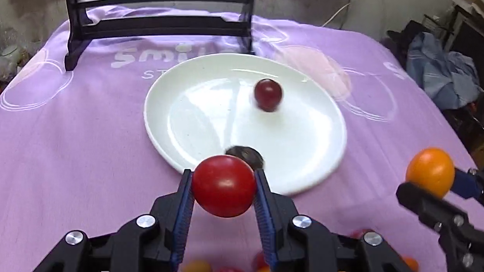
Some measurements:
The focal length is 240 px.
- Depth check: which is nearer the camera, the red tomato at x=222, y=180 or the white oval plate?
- The red tomato is nearer.
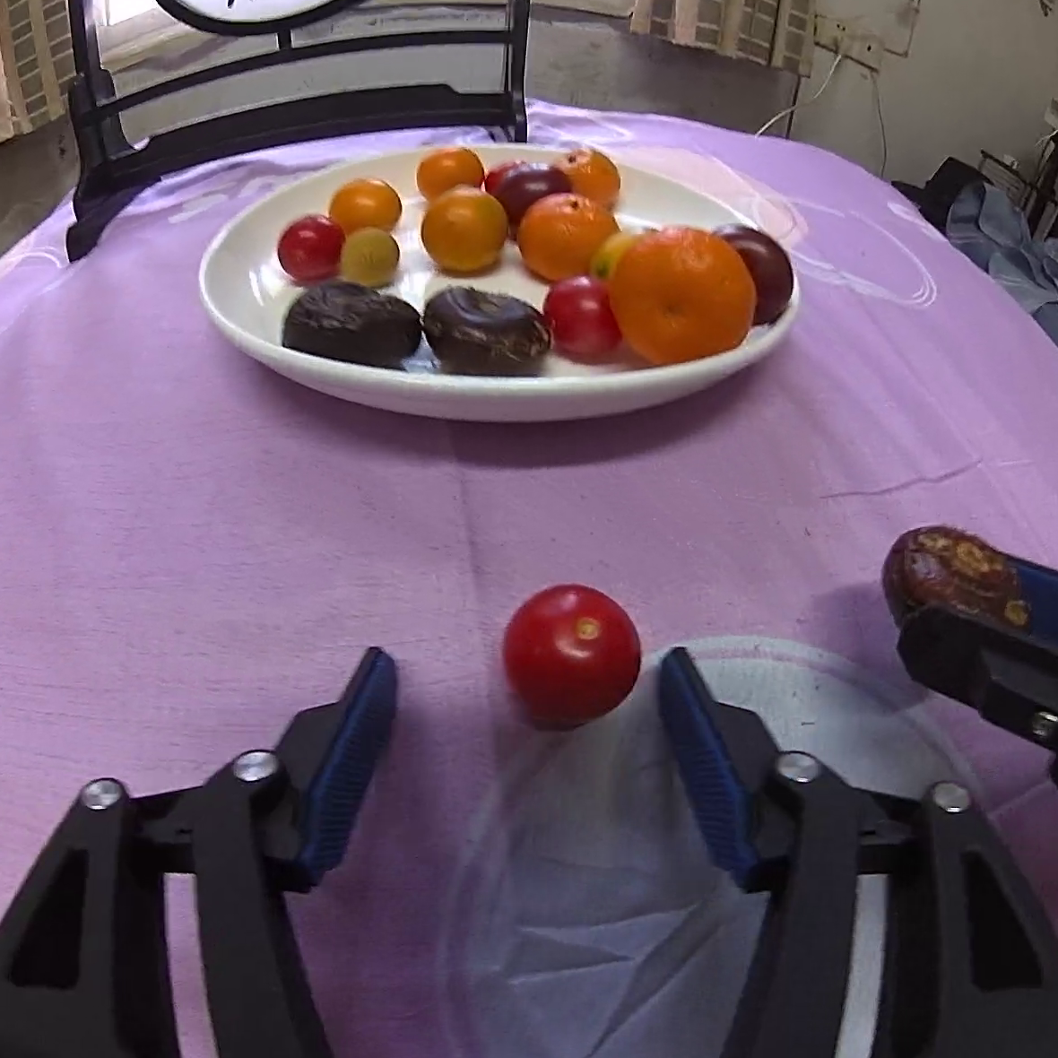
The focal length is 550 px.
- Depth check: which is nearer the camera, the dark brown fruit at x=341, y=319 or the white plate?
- The dark brown fruit is nearer.
